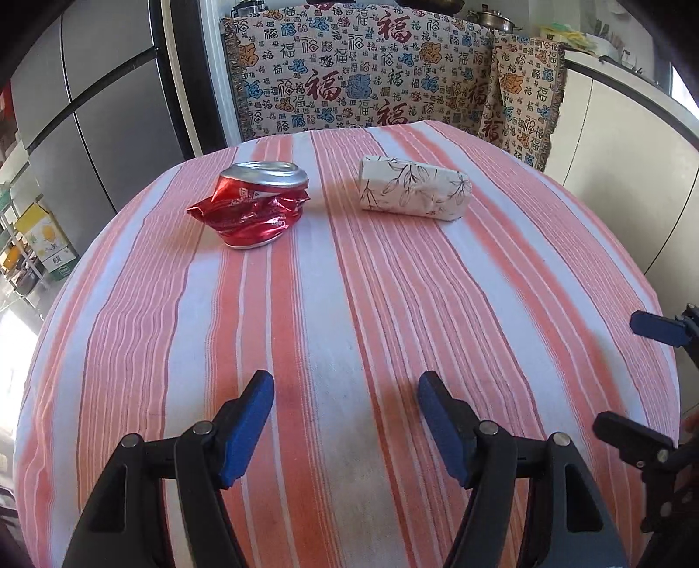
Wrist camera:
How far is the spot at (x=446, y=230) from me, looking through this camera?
Approx. 16.0cm.
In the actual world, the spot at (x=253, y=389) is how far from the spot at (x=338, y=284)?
Approx. 6.8cm.
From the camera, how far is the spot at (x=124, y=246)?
Approx. 16.8cm.
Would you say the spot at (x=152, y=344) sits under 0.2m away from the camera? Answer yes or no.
Yes.
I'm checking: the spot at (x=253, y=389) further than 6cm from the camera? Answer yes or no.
Yes.
